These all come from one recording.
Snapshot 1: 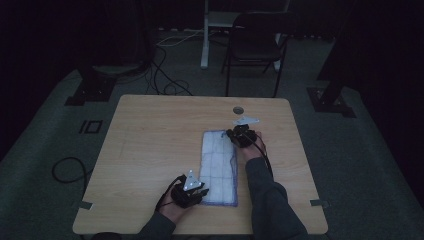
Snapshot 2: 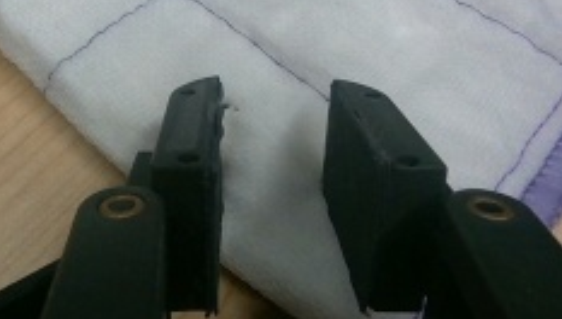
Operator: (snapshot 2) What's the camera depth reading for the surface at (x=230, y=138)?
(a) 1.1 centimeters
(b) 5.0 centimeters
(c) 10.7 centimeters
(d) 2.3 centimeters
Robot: (c)
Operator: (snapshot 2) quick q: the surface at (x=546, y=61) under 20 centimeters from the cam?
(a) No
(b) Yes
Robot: (b)
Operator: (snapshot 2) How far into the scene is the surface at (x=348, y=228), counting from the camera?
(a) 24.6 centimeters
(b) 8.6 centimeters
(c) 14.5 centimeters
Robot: (b)
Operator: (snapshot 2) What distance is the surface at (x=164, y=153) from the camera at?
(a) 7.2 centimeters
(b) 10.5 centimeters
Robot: (a)
